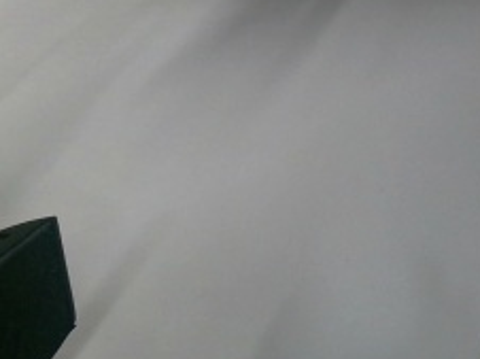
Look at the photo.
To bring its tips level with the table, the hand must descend 4.4 cm.
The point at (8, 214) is 0.0 cm above the table.
